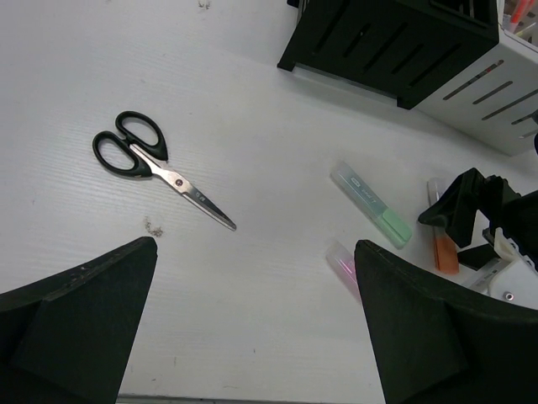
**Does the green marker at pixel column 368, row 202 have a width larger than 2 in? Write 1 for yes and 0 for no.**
0

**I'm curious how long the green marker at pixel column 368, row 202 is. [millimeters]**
I make the green marker at pixel column 368, row 202 about 114 mm.

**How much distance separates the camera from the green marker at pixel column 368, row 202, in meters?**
That's 0.364 m.

